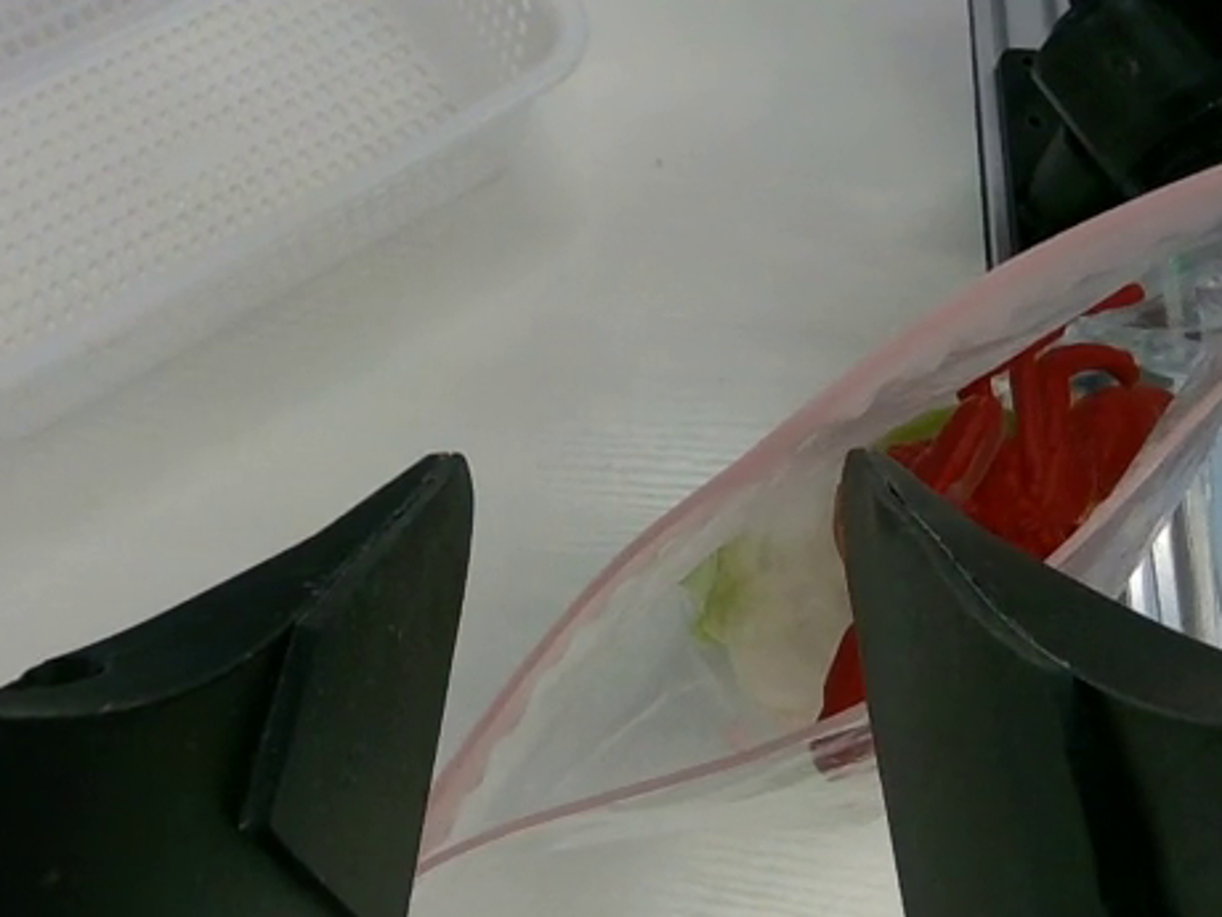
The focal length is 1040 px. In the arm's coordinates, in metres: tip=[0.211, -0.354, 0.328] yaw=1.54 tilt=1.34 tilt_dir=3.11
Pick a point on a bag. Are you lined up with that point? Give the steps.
Bag: at (1061, 400)
Spot straight below the gripper: (658, 732)
Gap right in the image: about 0.095 m
Gap up in the image: about 0.049 m
Image right, in the arm's axes = (cos(yaw), sin(yaw)) = (cos(1.54), sin(1.54)) = (0.031, 1.000)
Image up, in the arm's axes = (-sin(yaw), cos(yaw)) = (-1.000, 0.031)
Move = gap right * image right + gap up * image up = 0.095 * (0.031, 1.000) + 0.049 * (-1.000, 0.031) = (-0.046, 0.097) m
New position = tip + move = (0.211, -0.354) + (-0.046, 0.097) = (0.165, -0.257) m
Distance to move = sqrt((-0.046)^2 + 0.097^2) = 0.107 m
Lined up (within 0.02 m)? 0.107 >= 0.02, so no
